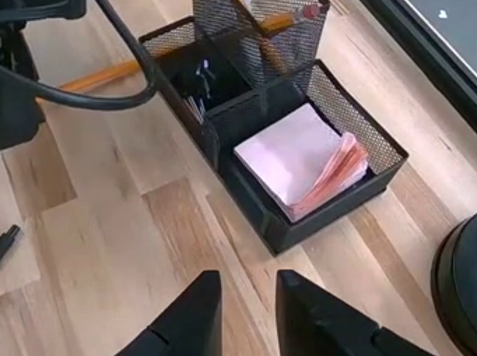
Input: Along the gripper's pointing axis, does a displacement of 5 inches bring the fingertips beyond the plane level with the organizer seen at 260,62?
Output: no
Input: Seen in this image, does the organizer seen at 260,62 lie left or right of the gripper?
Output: right
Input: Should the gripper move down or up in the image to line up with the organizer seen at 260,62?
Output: up
